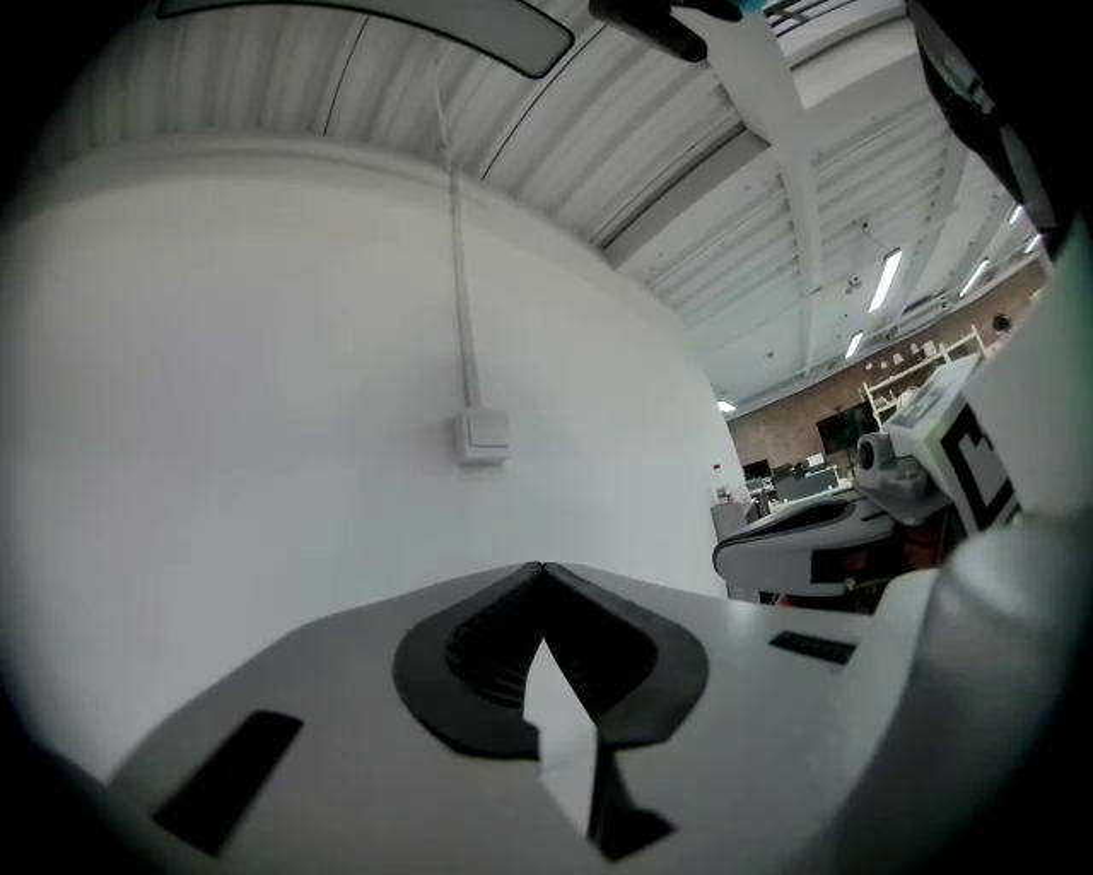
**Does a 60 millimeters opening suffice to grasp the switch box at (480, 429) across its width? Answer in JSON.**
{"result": false}

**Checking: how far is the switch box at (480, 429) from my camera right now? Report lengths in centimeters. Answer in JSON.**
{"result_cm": 38.3}

